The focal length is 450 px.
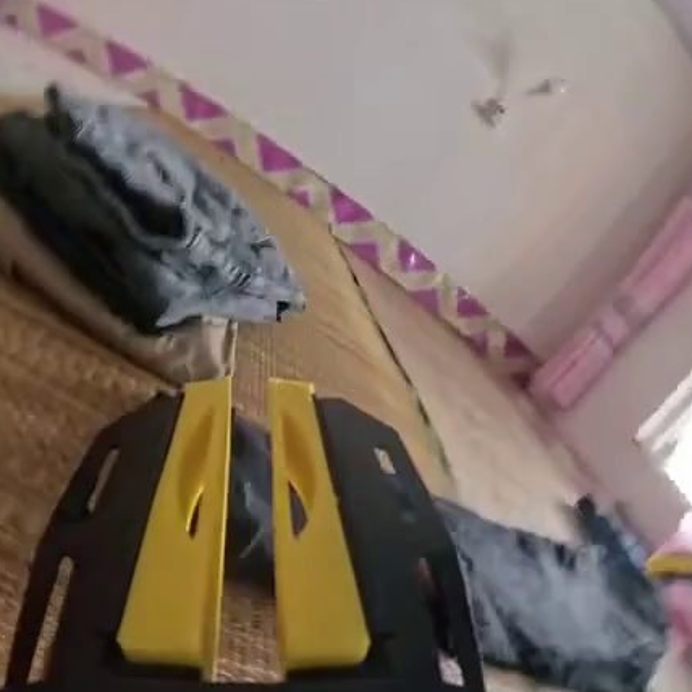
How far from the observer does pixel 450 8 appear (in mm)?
2611

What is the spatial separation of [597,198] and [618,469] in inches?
81.52

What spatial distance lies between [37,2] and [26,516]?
3.580 metres

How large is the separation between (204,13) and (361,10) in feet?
3.303

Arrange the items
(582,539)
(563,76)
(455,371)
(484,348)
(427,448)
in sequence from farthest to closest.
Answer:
(484,348)
(563,76)
(455,371)
(582,539)
(427,448)

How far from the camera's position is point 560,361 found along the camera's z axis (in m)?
3.601

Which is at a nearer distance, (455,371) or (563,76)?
(455,371)

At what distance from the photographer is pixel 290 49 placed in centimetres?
263.1

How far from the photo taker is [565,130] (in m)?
3.096

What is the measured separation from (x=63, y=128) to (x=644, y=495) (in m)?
3.438

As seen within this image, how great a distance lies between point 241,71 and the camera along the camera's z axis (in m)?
2.653

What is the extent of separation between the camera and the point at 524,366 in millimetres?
4020

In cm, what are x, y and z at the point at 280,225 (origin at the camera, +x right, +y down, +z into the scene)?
(-27.6, -53.2, 195.2)

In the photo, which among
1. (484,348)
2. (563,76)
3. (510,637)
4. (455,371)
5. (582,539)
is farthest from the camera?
(484,348)

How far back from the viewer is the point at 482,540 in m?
0.841

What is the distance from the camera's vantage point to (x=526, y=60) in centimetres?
282.6

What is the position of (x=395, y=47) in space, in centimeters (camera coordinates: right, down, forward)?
(40.1, -197.3, 271.0)

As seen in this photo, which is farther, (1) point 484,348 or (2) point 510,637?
(1) point 484,348

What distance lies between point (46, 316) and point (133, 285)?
0.139 metres

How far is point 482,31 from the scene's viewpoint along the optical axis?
2.703 meters

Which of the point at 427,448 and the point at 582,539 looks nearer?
the point at 427,448

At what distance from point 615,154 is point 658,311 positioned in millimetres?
1263

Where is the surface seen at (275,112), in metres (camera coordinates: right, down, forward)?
(-0.417, -1.569, 2.820)
